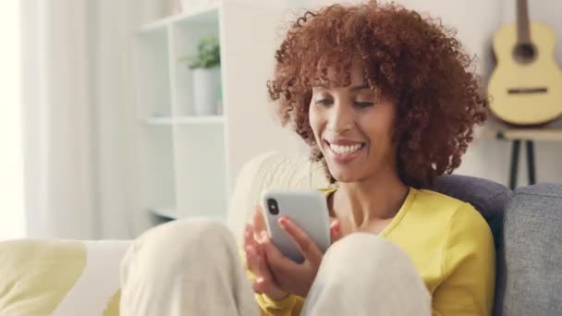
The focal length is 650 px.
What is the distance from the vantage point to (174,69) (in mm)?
2357

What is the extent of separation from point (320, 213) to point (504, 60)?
5.51 ft

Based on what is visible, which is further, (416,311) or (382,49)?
(382,49)

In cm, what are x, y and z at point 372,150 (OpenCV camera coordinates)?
(15, -1, 105)

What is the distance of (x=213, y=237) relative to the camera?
2.58 feet

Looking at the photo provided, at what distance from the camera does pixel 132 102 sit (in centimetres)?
263

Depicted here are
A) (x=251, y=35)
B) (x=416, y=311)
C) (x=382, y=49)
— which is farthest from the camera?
(x=251, y=35)

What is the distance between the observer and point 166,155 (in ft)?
9.01

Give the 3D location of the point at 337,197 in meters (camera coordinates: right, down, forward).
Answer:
(0.10, 0.07, 1.17)

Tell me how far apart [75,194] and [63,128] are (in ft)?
0.83

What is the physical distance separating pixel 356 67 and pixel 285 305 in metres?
0.40

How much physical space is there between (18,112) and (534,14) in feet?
6.42

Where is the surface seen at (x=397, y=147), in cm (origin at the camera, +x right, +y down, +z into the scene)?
(20, -2, 111)

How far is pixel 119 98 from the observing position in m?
2.58

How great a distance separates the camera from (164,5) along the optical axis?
107 inches

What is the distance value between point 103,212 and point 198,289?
1.93 metres

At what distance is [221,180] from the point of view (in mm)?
2467

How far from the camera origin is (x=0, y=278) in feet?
3.67

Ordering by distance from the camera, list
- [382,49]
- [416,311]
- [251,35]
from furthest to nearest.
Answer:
[251,35], [382,49], [416,311]

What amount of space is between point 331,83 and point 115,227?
177 cm

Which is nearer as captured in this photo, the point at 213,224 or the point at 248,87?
the point at 213,224

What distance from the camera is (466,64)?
3.69 feet

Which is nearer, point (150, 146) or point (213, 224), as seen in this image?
point (213, 224)
